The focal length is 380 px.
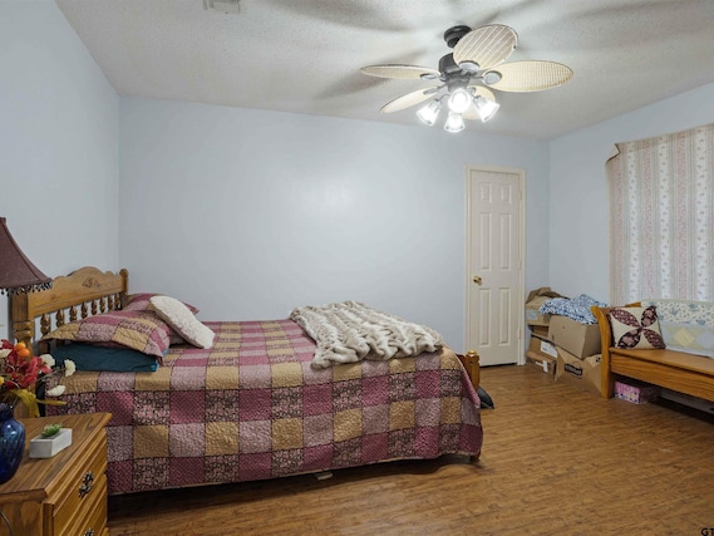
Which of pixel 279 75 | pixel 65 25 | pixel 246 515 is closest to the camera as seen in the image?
pixel 246 515

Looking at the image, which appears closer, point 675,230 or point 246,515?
point 246,515

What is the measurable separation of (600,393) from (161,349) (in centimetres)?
360

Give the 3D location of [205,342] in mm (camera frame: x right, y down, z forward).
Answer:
(-948, 460, 2317)

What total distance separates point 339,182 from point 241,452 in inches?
106

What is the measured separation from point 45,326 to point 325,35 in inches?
89.2

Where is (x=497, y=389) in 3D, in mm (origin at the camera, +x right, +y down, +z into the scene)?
(1316, 1147, 3631)

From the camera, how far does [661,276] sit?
3528 mm

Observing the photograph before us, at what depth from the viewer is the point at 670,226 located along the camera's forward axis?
3.45m

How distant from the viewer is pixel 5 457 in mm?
973

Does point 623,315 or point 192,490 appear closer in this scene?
point 192,490

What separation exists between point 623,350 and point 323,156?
10.5 feet

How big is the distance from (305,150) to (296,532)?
311cm

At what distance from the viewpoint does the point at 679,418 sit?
3028 mm

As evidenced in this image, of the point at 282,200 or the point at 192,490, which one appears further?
the point at 282,200

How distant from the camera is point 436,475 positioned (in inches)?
85.7

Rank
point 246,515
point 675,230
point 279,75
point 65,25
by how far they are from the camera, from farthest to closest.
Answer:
1. point 675,230
2. point 279,75
3. point 65,25
4. point 246,515

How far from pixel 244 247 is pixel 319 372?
1.91 metres

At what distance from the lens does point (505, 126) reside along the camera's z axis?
13.3 ft

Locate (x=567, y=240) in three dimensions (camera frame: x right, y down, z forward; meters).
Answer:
(2.41, -0.32, 4.45)

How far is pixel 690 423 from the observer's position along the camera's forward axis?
9.64 feet

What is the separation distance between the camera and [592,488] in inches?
81.8

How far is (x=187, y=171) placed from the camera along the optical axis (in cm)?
337
